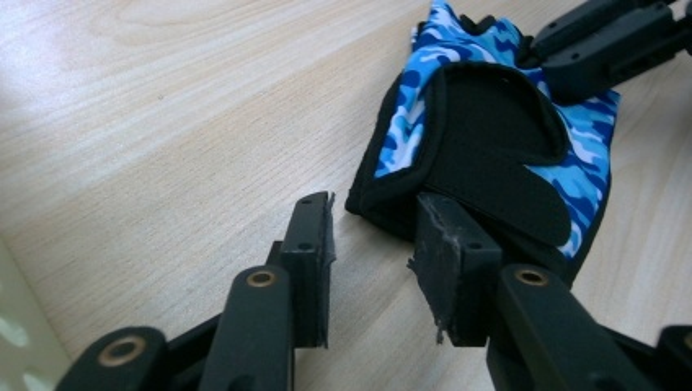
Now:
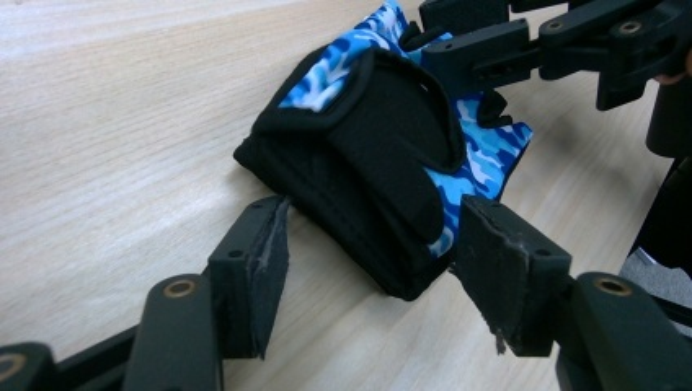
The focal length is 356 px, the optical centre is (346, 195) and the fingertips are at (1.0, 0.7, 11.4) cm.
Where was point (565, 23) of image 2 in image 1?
out of view
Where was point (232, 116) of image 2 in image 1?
[339, 152]
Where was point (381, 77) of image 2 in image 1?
[457, 91]
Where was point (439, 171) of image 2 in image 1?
[546, 165]
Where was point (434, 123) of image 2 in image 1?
[523, 114]
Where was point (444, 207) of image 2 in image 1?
[566, 202]
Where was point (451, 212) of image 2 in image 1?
[575, 206]
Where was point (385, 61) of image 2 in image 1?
[457, 71]
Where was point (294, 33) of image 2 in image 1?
[373, 62]
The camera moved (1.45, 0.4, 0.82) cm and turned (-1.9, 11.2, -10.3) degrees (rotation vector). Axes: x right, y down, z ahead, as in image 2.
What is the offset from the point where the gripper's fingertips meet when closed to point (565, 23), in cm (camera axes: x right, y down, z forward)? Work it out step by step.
Same point in image 1: out of view, so can't triangulate
Estimated depth ≈ 12.9 cm
Right of the camera ≈ 8.1 cm
Down from the camera ≈ -6.3 cm
From the fingertips = (right, down, depth) - fingertips = (8.1, -6.3, 12.9) - (1.0, 0.7, 11.4) = (7.1, -7.0, 1.5) cm
Would closing now pinch that exact spot? no
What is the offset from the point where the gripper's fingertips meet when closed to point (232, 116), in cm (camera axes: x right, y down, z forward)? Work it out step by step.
Same point in image 1: (339, 152)
Lens distortion: small
Without the rotation = (339, 152) rotated by (1.9, -11.2, 10.3) degrees = (278, 132)
Parallax in x = 278 - 232 = 46 px
Pixels from centre = 278 - 346 = -68 px
Depth = (focal length × move right - pixels from centre × move ahead) / parallax = (356 × 1.45 - (-68) × 0.82) / 46 = (516.2 - (-55.76)) / 46 = 571.96 / 46 = 12.4 cm
Right of the camera = (x - centre x) × depth / focal length = (232 - 346) × 12.4 / 356 = -4.0 cm
Down from the camera = (y - centre y) × depth / focal length = (116 - 195) × 12.4 / 356 = -2.8 cm
From the fingertips = (right, down, depth) - fingertips = (-4.0, -2.8, 12.4) - (1.0, 0.7, 11.4) = (-5.0, -3.5, 1.0) cm
Would closing now pinch that exact spot? no
